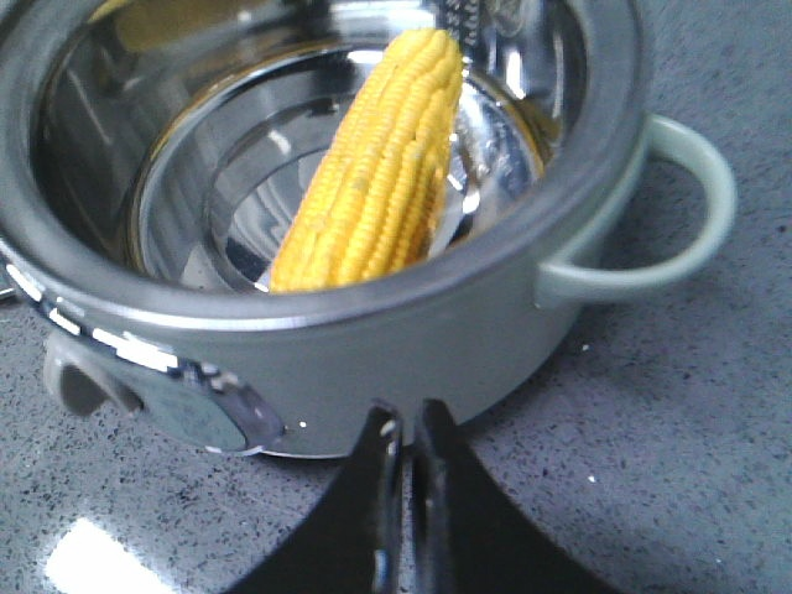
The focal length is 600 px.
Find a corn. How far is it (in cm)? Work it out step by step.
Pixel: (373, 203)
Opposite edges: (331, 148), (442, 201)
Size in pixels = sqrt((442 - 331)^2 + (201 - 148)^2) = 123 px
Physical size ≈ 5.0 cm
Distance from the camera = focal length * physical size / size in pixels = 600 * 5.0 / 123 = 24.4 cm
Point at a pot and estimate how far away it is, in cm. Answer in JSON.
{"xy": [168, 124], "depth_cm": 29.6}
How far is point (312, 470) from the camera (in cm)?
27.3
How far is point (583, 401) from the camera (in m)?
0.28
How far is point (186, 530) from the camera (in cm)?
26.4
